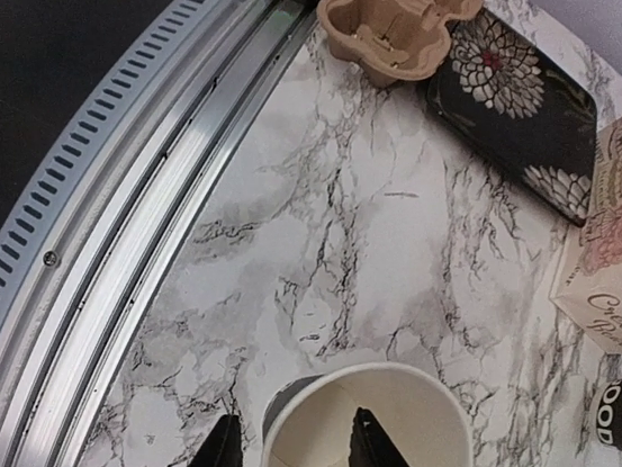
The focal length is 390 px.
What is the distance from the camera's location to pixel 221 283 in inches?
9.33

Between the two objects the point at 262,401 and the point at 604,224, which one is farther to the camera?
the point at 604,224

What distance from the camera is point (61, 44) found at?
259 millimetres

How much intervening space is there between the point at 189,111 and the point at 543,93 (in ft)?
1.173

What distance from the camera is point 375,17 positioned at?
0.314m

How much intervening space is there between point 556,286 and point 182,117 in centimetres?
33.4

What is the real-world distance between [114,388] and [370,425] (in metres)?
0.187

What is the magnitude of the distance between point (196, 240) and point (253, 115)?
4.05 inches

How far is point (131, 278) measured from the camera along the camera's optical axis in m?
0.226

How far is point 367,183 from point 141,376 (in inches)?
7.93

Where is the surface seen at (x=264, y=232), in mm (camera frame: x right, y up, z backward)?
(-30, 1, -252)

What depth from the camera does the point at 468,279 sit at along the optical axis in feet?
0.910

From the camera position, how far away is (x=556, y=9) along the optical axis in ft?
1.494

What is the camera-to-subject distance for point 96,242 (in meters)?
0.227

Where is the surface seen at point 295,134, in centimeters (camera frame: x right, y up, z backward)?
(-1.1, 7.2, -27.7)

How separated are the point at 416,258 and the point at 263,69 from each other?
7.40 inches

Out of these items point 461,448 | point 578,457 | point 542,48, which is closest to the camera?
point 461,448

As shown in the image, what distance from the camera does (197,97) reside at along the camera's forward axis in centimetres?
27.1

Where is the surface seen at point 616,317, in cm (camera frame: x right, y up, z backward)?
(24.8, -6.7, -24.2)

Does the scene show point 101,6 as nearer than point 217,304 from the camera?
No

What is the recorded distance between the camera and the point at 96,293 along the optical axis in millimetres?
219

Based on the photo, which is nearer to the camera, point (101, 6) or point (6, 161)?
point (6, 161)

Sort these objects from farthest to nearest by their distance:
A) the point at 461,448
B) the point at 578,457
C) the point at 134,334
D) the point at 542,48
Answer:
the point at 542,48
the point at 578,457
the point at 134,334
the point at 461,448
